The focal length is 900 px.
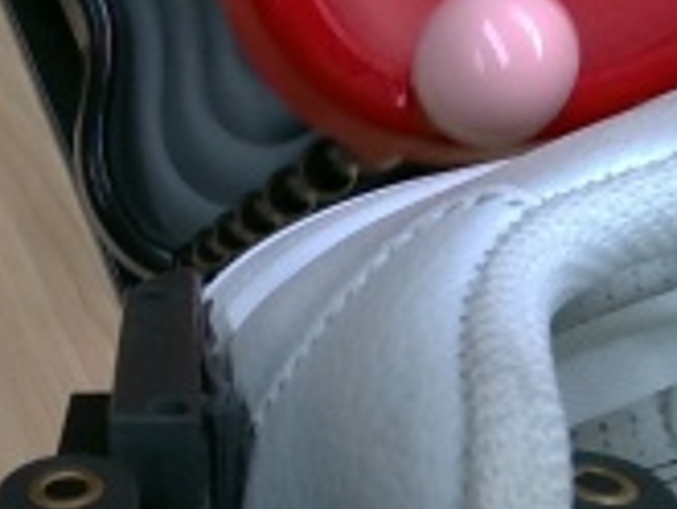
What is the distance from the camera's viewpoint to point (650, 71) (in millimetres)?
199

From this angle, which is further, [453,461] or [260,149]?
[260,149]

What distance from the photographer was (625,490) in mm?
79

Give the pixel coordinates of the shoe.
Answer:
[391,400]

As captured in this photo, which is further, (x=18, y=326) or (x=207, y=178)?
(x=18, y=326)

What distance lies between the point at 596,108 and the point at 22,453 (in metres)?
0.35

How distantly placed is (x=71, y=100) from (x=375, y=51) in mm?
323

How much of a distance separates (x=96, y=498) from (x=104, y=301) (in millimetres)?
419

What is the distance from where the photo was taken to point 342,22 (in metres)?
0.20

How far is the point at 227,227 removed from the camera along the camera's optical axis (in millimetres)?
321

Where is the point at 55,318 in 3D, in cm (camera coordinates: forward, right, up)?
(46.4, -15.2, -3.4)

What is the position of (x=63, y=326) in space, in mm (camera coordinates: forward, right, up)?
(465, -148, -39)

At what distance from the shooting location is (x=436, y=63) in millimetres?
174

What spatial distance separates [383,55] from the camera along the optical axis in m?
0.20

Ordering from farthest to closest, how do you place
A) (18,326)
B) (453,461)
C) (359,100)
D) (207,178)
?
(18,326) → (207,178) → (359,100) → (453,461)

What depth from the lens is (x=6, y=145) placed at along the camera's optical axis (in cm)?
47.0

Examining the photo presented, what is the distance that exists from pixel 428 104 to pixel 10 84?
363 millimetres

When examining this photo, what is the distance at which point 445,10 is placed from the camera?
17.7cm
